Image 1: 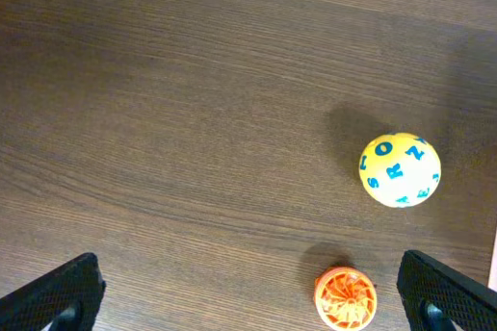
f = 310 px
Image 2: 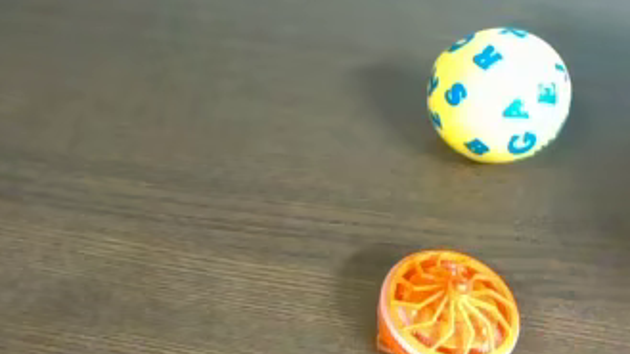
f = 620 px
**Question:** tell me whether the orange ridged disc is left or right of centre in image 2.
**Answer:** right

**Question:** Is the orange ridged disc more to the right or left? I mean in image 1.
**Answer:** right

